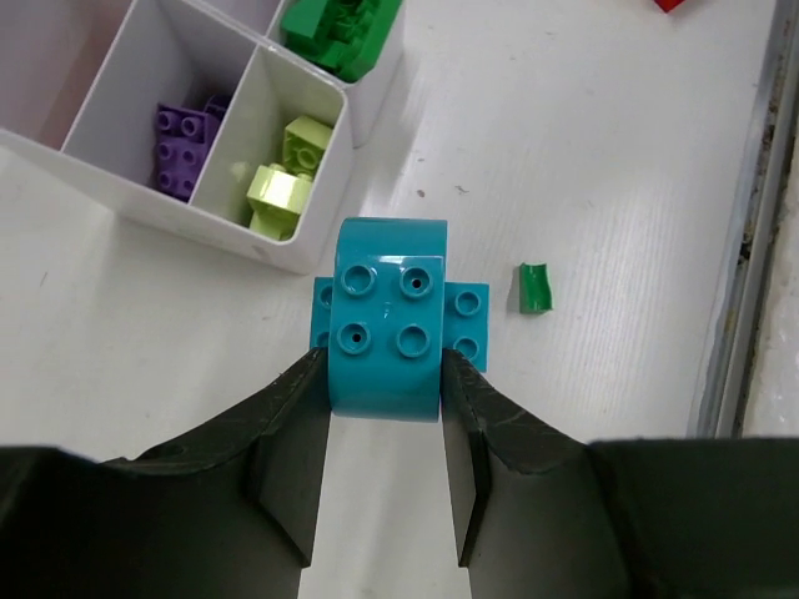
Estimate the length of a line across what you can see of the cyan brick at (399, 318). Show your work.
Real size ≈ 5.8 cm
Endpoints: (394, 418), (405, 220)
Size in the image = sqrt((405 - 394)^2 + (418 - 220)^2) = 198 px
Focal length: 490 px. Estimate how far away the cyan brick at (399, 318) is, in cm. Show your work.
Distance = focal length * real size / size in the image = 490 * 5.8 / 198 = 14.4 cm
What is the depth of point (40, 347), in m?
0.306
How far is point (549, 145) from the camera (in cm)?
33.9
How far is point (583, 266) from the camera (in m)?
0.324
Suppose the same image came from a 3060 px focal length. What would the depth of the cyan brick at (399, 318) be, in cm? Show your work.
Distance = focal length * real size / size in the image = 3060 * 5.8 / 198 = 89.6 cm
